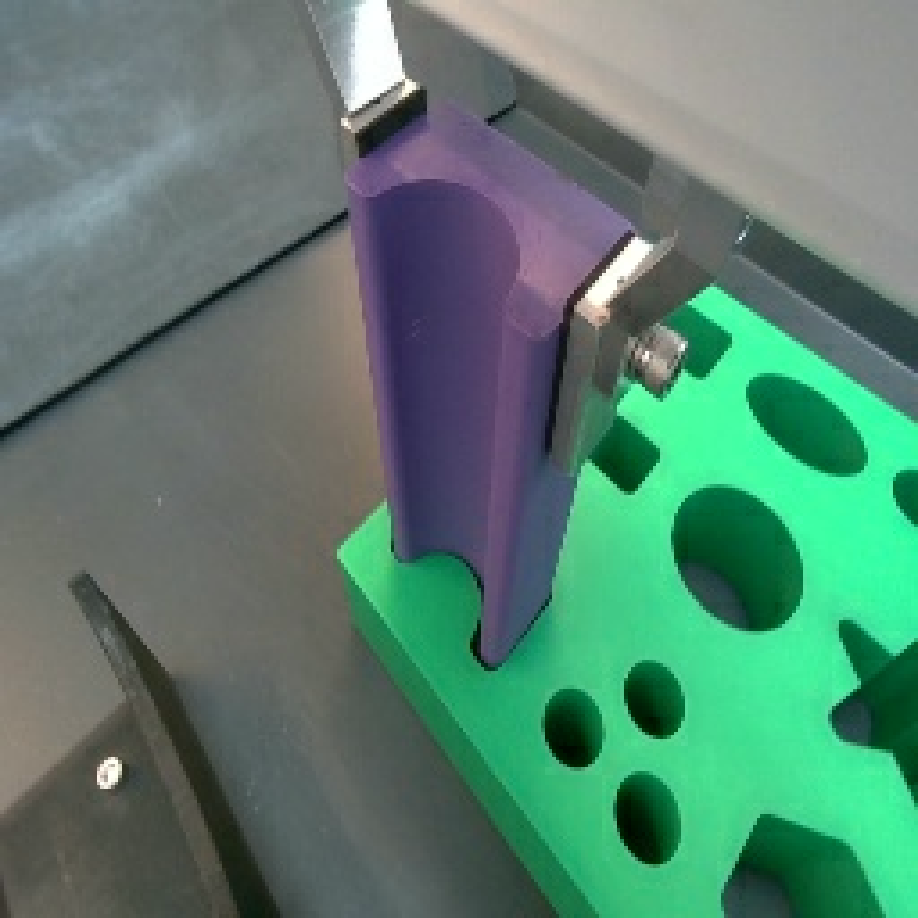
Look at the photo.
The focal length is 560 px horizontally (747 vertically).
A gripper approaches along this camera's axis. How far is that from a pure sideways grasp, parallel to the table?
51 deg.
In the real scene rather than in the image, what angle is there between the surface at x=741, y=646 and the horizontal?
1 deg.
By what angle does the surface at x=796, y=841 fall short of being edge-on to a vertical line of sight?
2 deg.
